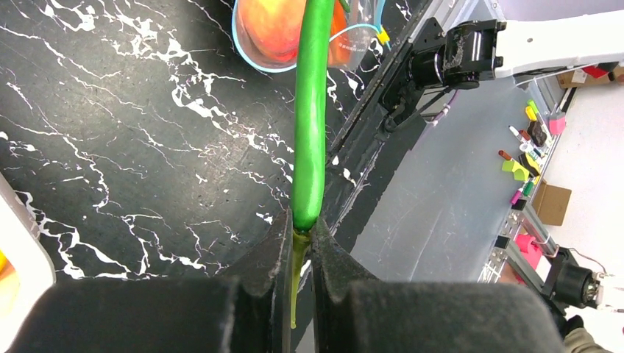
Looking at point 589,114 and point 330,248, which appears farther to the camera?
point 589,114

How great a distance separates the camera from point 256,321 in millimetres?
49

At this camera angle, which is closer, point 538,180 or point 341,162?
point 341,162

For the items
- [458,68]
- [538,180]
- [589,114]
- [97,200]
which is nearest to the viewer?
[97,200]

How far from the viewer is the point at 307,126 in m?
0.149

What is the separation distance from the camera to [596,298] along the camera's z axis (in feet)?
2.608

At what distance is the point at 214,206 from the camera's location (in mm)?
397

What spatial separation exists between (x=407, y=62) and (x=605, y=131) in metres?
2.462

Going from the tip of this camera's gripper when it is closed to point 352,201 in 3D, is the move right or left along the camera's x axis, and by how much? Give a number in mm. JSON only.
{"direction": "right", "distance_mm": 75}

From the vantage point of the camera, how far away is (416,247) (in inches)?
23.72

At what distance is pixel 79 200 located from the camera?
324 millimetres

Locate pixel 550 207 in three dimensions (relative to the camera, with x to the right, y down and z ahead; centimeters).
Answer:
(155.4, 17.9, 199.8)

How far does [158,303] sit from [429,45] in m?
0.625

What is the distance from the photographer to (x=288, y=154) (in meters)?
0.443

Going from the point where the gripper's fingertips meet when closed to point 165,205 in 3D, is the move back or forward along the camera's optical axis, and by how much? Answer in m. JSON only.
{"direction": "forward", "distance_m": 0.218}

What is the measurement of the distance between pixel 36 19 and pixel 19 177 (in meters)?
0.149

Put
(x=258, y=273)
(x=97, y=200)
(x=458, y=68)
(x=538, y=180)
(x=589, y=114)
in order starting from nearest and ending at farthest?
(x=258, y=273), (x=97, y=200), (x=458, y=68), (x=538, y=180), (x=589, y=114)

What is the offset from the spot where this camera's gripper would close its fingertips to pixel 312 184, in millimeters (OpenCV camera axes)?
(5, -17, -3)

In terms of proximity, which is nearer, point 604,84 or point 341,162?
point 341,162

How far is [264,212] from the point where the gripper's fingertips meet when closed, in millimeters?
290

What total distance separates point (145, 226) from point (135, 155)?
0.081 metres

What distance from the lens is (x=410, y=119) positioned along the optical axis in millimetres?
544

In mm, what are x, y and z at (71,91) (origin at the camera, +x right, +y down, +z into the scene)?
(-234, -87, 312)

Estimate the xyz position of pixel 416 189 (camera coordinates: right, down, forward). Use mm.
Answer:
(202, 18, 586)

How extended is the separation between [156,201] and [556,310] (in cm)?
107.1

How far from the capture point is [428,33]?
1.829ft

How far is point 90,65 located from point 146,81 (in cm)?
5.2
